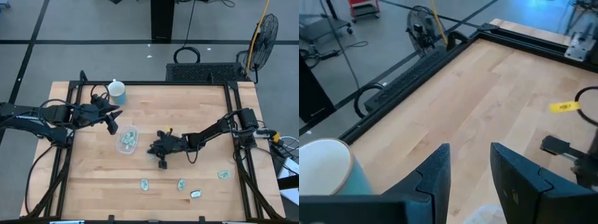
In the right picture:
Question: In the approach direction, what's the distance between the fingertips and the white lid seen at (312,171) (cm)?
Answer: 11.3 cm along the approach axis.

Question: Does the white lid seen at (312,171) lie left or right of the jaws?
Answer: It's left for the white lid seen at (312,171).

